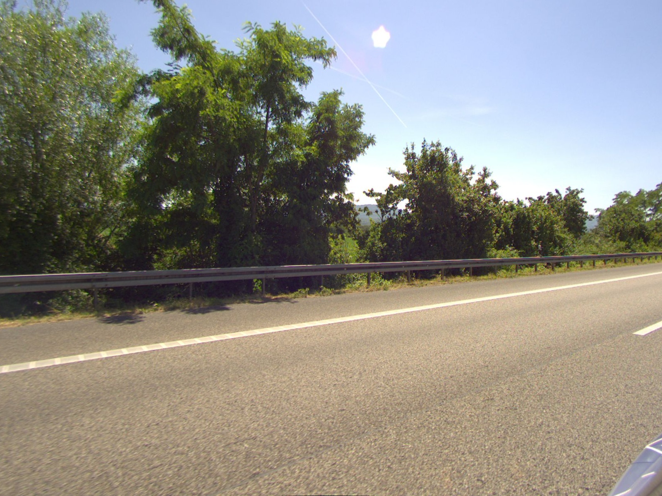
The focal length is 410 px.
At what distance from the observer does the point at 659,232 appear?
1944 inches

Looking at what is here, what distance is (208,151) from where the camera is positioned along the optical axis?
40.1 ft

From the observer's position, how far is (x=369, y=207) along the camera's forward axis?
20.4 m

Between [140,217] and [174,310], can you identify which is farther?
[140,217]

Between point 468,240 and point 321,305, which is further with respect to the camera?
point 468,240

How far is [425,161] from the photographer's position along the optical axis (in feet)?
66.7

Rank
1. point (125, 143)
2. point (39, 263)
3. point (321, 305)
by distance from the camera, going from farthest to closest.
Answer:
point (125, 143), point (39, 263), point (321, 305)

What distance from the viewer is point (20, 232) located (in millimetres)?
10318

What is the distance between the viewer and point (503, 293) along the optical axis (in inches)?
462

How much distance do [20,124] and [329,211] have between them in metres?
8.86

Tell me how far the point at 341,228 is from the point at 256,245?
425 cm

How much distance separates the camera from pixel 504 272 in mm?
19333

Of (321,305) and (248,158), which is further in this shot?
(248,158)

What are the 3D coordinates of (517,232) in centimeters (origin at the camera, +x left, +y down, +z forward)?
(-1203, -94, 2655)

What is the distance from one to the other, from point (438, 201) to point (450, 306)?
11.3 m

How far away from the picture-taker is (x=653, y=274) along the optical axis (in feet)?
61.6

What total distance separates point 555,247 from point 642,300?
63.0 ft

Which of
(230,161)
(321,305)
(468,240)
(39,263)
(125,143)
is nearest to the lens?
(321,305)

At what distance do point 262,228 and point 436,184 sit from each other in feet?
30.2

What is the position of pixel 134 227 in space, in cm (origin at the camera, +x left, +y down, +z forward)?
(632, -65, 1318)

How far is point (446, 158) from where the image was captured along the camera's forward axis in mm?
19600

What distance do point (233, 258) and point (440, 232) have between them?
10688 mm

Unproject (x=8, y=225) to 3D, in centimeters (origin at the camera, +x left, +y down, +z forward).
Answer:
(803, -54, 1021)
